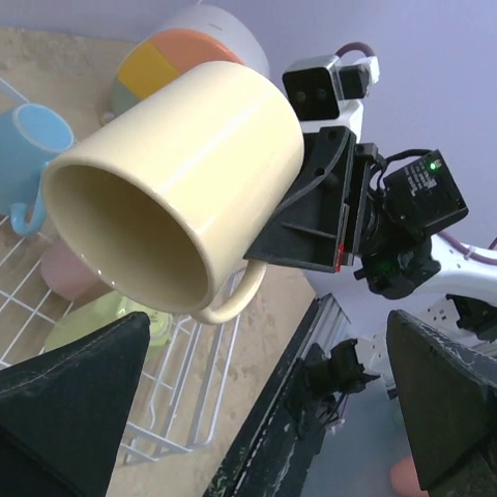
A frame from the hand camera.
one word, left or right: which side of the cream-yellow mug is the rack @ (6, 311) on in the picture?
Answer: Left
quick depth q: does the pink cup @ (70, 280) need to go farther from the cam or closer to the cam to get to the cream-yellow mug?
Answer: Closer
So in this shot, is the pink cup right or left of the cream-yellow mug?
Answer: Left
Judging by depth from the camera, is the cream-yellow mug farther or closer than the rack @ (6, 311)?
Answer: Closer
If the pink cup were slid to the cream-yellow mug, which way would it move in the image, down or up?
Answer: Up
